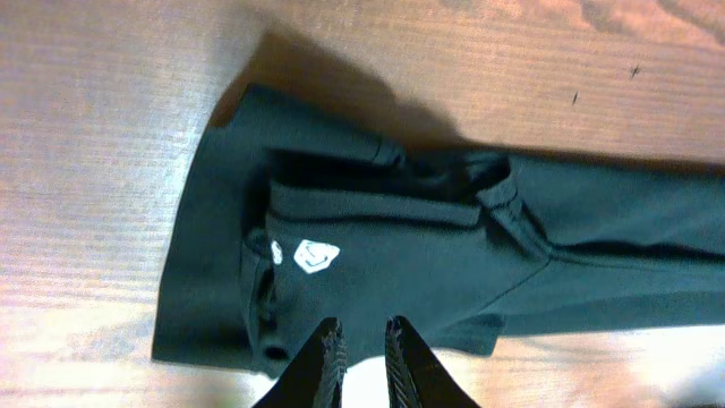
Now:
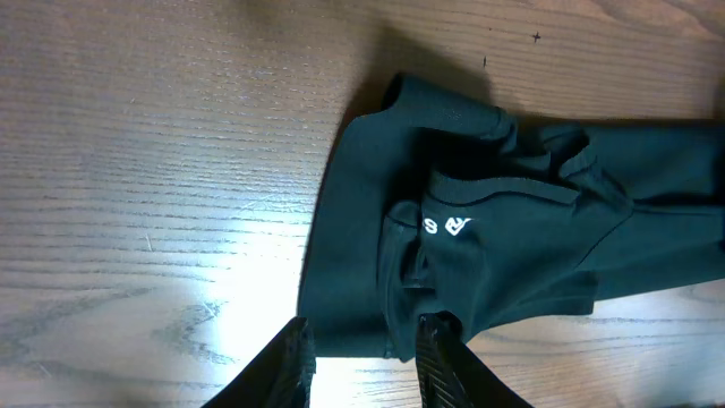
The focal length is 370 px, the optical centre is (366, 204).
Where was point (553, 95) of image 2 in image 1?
[640, 130]
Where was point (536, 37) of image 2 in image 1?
[634, 72]
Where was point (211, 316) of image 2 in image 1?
hidden
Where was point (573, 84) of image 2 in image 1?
[665, 118]
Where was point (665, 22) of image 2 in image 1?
out of view
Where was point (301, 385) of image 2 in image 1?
on the gripper
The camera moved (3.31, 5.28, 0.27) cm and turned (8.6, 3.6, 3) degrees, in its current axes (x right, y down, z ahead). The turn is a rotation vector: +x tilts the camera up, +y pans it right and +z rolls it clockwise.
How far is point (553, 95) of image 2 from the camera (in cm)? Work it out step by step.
Match in image 1: (640, 130)
Lens distortion: small
Corrected for the turn = (640, 130) rotated by (-8.6, -3.6, -3) degrees = (598, 176)
Parallax in y = 176 − 95 = 81 px
Pixels from centre = 176 − 204 = -28 px
Depth = (focal length × move down − pixels from centre × move ahead) / parallax = (370 × 5.28 − (-28) × 0.27) / 81 = (1953.6 − (-7.56)) / 81 = 1961.16 / 81 = 24.2 cm
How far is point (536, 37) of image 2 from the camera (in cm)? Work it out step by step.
Match in image 1: (634, 72)
Lens distortion: small
Corrected for the turn = (634, 72) rotated by (-8.6, -3.6, -3) degrees = (585, 124)
Parallax in y = 124 − 37 = 87 px
Pixels from centre = 124 − 204 = -80 px
Depth = (focal length × move down − pixels from centre × move ahead) / parallax = (370 × 5.28 − (-80) × 0.27) / 87 = (1953.6 − (-21.6)) / 87 = 1975.2 / 87 = 22.7 cm
